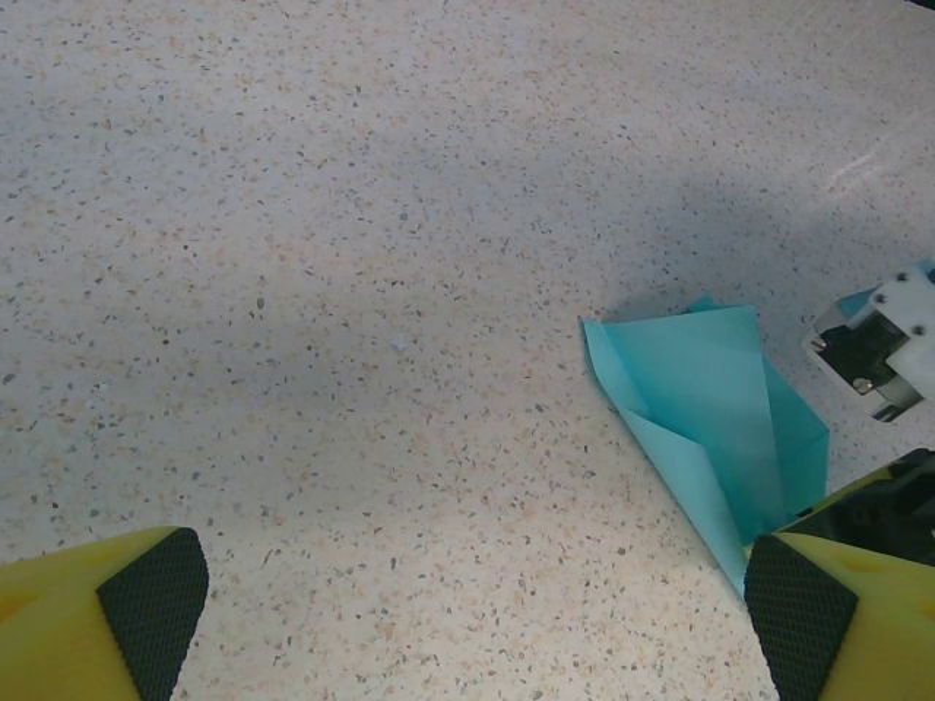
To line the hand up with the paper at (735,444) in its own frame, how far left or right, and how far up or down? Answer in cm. right by 12.9 / down by 9.7
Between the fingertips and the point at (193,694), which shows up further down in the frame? the point at (193,694)
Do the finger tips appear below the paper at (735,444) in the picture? yes
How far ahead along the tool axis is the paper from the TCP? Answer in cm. 16.5
